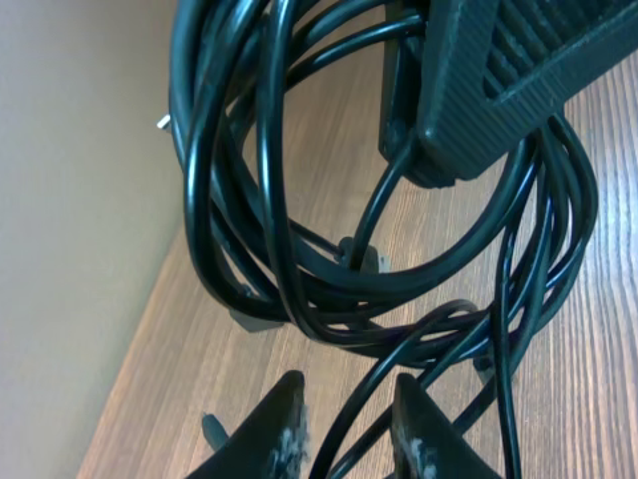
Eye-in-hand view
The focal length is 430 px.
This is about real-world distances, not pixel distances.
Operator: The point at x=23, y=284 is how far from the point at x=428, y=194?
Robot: 18.0 in
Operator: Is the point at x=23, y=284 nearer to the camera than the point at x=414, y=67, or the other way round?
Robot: The point at x=414, y=67
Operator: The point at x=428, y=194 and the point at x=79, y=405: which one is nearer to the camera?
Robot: The point at x=428, y=194
